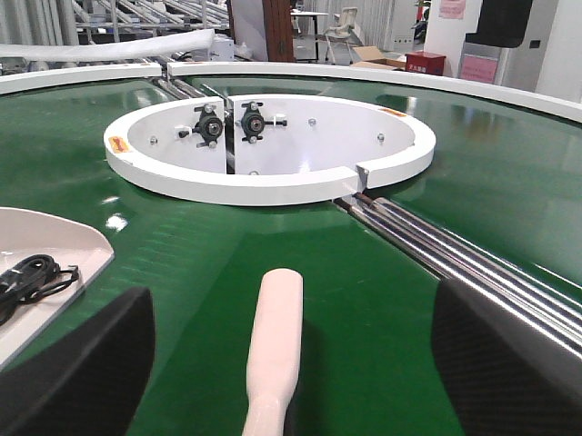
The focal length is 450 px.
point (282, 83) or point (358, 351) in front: Point (358, 351)
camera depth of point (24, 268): 45.5 cm
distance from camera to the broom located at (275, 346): 32.7 cm
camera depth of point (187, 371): 37.9 cm
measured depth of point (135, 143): 86.1 cm
